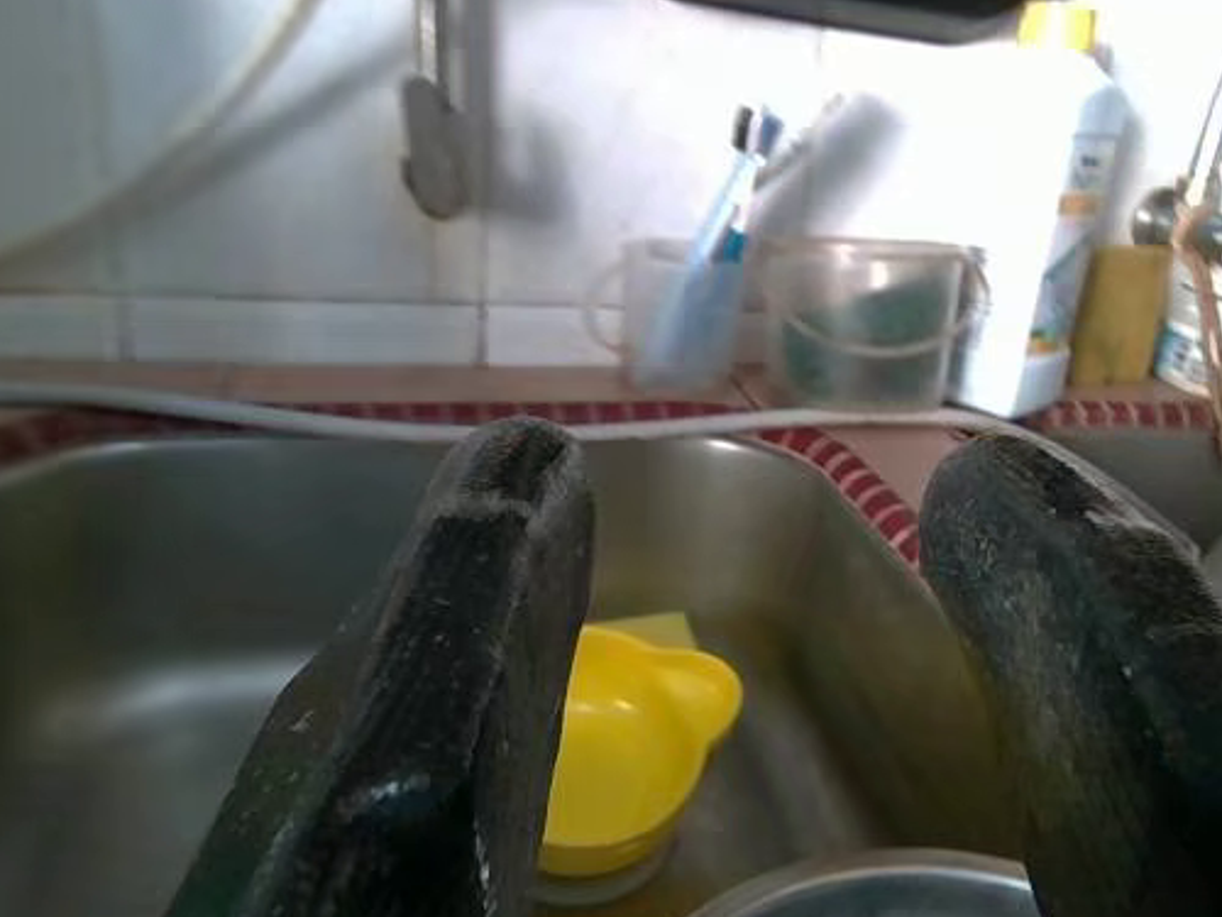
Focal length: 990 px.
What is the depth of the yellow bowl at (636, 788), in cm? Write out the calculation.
True size ≈ 10.0 cm
Edges: (622, 869), (663, 648)
Size in the image = √((663 − 622)² + (869 − 648)²) = 225 px
Distance from the camera = focal length × true size / size in the image = 990 × 10.0 / 225 = 44.0 cm
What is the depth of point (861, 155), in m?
0.60
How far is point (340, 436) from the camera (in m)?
0.49
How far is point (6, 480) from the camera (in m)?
0.43
